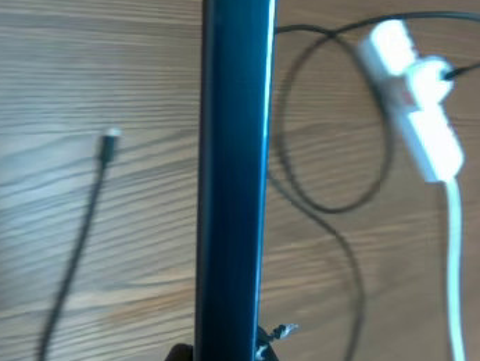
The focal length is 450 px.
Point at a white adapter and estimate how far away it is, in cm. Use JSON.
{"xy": [407, 75], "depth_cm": 50.1}
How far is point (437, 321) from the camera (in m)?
0.568
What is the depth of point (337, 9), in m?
0.513
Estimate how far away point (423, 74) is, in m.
0.496
